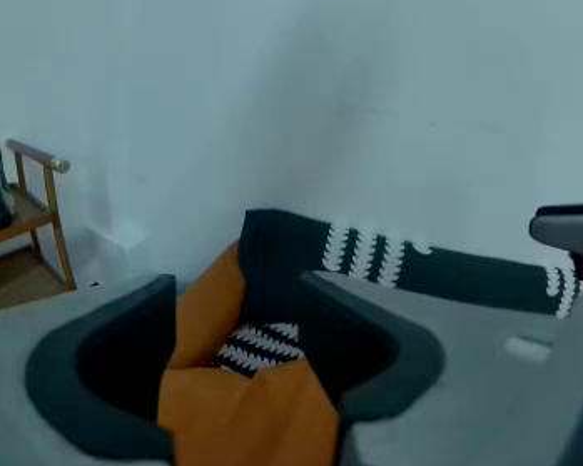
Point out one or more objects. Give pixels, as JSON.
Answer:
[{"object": "orange cushion", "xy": [248, 450]}]

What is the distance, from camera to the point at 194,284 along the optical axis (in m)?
0.544

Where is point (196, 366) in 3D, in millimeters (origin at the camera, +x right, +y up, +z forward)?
(-167, -263, 460)

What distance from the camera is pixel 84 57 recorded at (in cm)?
51.1

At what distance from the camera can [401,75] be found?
1.464 ft

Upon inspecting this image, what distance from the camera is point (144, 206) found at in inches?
30.98

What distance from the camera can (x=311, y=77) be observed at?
1.587ft

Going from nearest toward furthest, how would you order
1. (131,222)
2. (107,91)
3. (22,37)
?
(22,37), (107,91), (131,222)

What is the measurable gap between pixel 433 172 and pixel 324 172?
0.243 meters

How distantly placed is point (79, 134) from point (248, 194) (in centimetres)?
62.2

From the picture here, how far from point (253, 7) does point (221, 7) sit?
8.8cm

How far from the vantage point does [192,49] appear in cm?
49.4

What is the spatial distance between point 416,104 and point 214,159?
0.507 m

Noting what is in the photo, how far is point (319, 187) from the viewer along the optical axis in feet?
1.982

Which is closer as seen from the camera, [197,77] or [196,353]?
[196,353]

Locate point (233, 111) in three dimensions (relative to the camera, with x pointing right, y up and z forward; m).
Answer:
(-0.139, 0.297, 0.556)

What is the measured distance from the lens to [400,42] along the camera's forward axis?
1.350 ft
